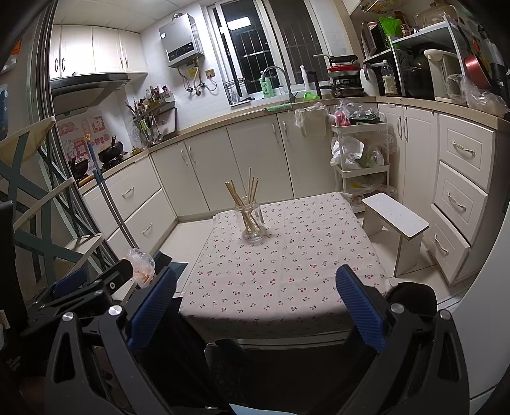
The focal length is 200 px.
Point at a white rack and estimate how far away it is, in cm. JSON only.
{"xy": [363, 130], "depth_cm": 93.8}
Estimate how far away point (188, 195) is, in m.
1.66
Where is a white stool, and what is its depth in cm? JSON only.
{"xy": [381, 209], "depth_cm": 82.9}
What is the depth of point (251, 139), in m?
1.33
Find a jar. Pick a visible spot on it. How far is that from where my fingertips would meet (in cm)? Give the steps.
Where the fingertips would meet: at (258, 268), depth ≈ 12.9 cm
Jar: at (248, 215), depth ≈ 61.6 cm
Ahead = object depth − fingertip depth = 61.6 − 12.9 = 48.7 cm
Right of the fingertips ≈ -2.5 cm
Down from the fingertips ≈ -3.3 cm
Total distance = √(ahead² + right² + down²) = √(48.7² + (-2.5)² + (-3.3)²) = 48.9 cm
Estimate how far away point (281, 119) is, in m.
1.21
